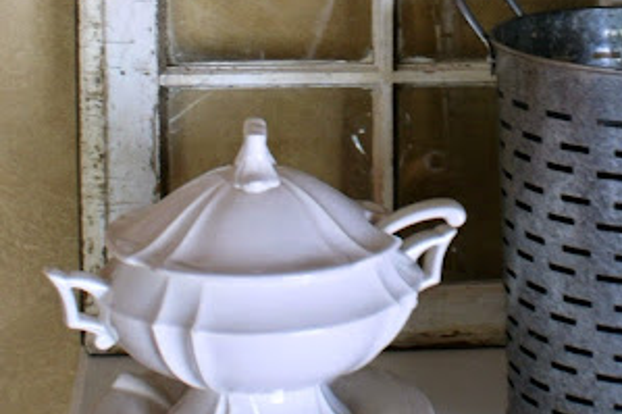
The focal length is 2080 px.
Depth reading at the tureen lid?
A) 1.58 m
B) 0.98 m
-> A
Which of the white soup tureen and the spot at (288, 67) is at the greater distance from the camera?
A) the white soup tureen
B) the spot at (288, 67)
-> B
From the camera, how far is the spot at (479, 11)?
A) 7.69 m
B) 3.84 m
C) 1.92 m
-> C
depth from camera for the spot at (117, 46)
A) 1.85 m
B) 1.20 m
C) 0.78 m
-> A
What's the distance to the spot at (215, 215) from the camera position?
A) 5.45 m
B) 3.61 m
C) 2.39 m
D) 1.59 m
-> D
